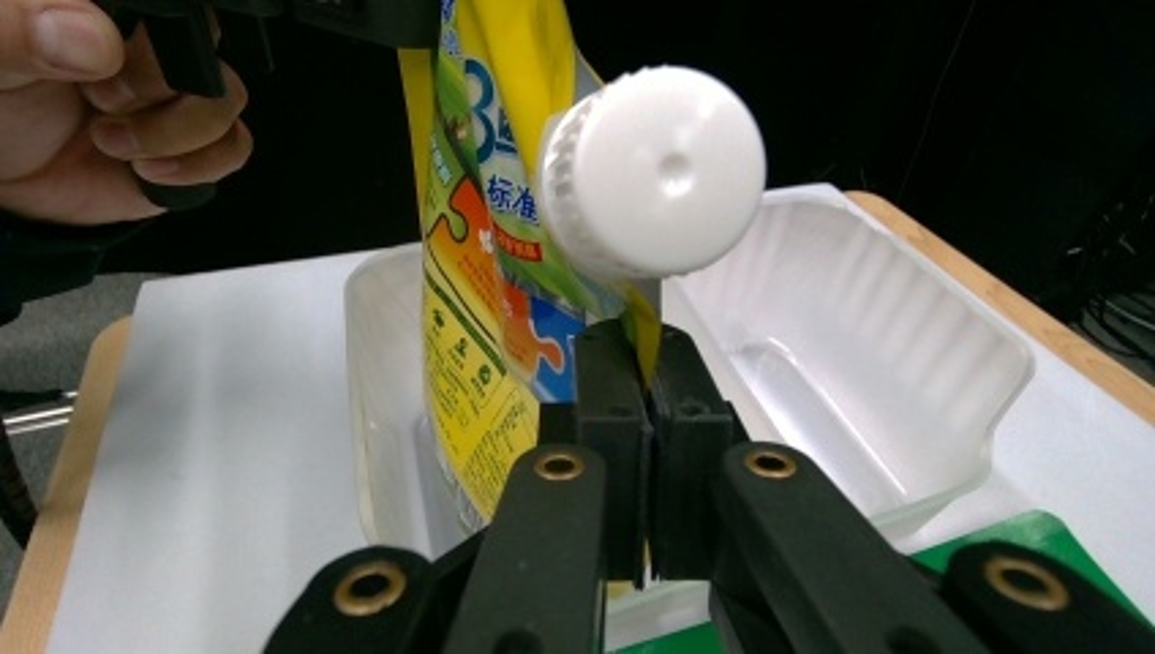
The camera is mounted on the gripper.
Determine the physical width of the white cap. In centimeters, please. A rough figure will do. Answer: 3
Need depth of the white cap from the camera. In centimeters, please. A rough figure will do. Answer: 8
